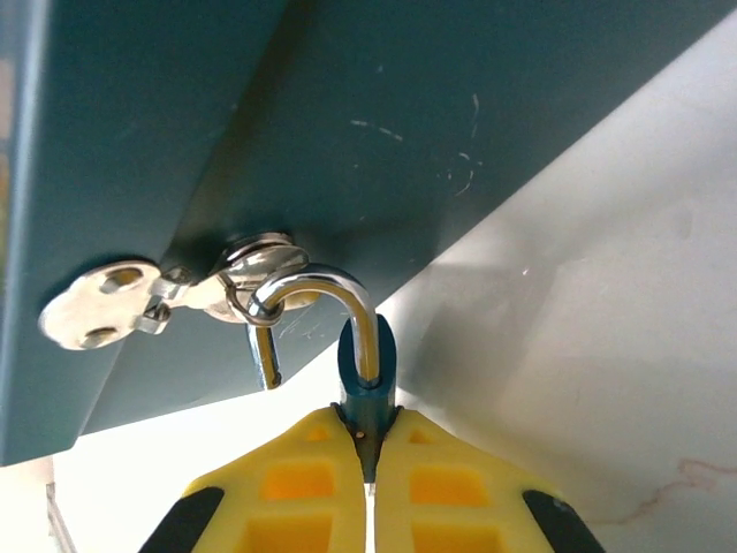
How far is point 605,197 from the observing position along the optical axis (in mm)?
72

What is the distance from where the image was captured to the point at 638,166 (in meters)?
0.068

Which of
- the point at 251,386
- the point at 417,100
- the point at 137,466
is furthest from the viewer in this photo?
the point at 137,466

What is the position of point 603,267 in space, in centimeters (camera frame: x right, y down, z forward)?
(3.8, -0.1, 7.3)

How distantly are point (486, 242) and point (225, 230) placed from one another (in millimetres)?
51

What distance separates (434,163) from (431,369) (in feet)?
0.166

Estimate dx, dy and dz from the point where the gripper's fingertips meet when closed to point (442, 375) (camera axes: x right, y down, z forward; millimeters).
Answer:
(15, -12, 5)

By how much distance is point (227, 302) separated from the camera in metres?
0.073

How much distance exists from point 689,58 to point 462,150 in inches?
1.32

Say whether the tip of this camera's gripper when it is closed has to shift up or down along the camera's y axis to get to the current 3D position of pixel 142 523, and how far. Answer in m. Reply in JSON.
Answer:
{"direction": "down", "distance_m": 0.124}

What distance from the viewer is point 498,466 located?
0.070 metres

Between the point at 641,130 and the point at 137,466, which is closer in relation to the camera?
the point at 641,130

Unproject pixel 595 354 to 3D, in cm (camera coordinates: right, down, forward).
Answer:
(3.8, 1.3, 7.4)

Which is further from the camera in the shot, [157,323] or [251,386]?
[251,386]

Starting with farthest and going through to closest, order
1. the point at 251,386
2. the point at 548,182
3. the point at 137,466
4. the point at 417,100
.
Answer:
the point at 137,466
the point at 251,386
the point at 548,182
the point at 417,100

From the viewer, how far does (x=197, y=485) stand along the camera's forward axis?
0.065 metres

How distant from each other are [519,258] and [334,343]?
0.062m

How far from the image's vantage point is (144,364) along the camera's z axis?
0.307 ft

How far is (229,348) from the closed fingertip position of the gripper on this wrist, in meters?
0.039

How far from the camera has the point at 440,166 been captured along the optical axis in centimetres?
6.9

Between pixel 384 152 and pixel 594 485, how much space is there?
6.5 centimetres

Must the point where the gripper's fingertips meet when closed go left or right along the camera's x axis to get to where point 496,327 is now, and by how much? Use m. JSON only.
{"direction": "right", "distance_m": 0.024}

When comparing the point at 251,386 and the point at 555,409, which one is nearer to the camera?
the point at 555,409

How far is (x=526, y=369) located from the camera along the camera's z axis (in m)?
0.084

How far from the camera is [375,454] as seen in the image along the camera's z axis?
0.075m

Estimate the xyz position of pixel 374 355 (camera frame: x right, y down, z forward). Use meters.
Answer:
(0.002, 0.014, 0.080)
